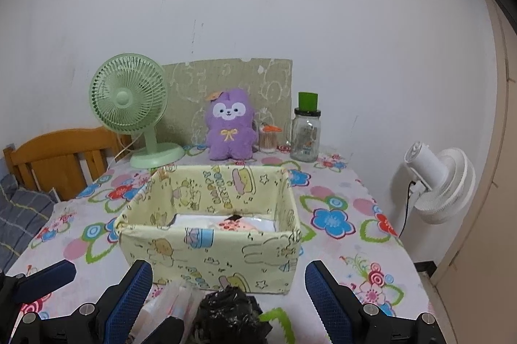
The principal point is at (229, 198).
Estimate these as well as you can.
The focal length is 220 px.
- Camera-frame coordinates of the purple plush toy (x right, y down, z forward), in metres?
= (0.007, -0.173, 0.570)
